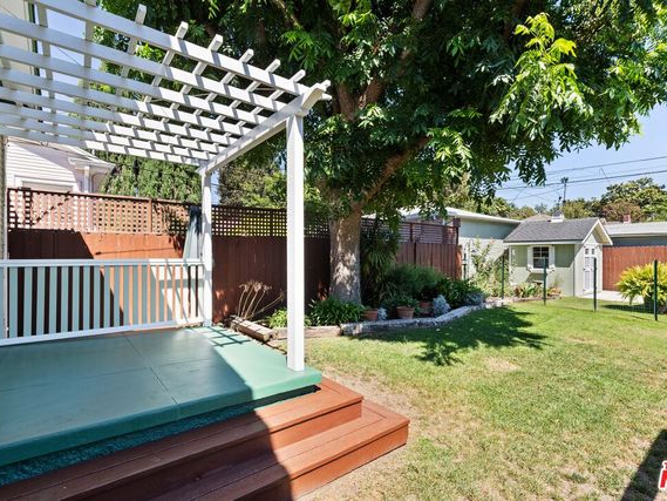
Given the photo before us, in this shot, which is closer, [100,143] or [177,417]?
[177,417]

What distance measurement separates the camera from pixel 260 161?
711 centimetres

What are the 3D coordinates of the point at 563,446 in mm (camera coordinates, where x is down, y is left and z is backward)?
(1484, -1743, -2764)

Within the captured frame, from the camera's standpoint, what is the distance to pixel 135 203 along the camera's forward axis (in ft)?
18.8

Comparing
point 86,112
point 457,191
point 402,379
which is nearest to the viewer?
point 86,112

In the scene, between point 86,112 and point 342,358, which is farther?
point 342,358

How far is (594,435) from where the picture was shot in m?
2.91

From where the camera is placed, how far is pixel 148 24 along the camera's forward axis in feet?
17.2

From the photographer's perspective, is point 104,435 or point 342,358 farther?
point 342,358

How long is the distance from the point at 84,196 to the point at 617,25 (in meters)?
7.30

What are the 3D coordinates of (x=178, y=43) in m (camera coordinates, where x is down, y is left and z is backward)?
(-1.30, 0.98, -2.34)

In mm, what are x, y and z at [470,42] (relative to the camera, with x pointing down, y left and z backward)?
(-2447, -1620, -4319)

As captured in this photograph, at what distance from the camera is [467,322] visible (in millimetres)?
7227

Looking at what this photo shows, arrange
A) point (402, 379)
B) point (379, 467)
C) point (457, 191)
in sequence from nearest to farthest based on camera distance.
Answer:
point (379, 467) < point (402, 379) < point (457, 191)

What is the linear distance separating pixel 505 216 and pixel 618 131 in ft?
81.9

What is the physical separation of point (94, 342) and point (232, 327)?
214cm

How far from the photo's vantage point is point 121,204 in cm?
561

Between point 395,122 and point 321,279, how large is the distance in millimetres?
3676

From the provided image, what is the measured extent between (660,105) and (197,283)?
263 inches

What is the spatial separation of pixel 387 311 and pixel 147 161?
11.5 m

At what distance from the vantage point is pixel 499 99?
440 centimetres

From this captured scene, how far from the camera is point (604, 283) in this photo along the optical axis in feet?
46.8

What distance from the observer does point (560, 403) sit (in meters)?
3.48
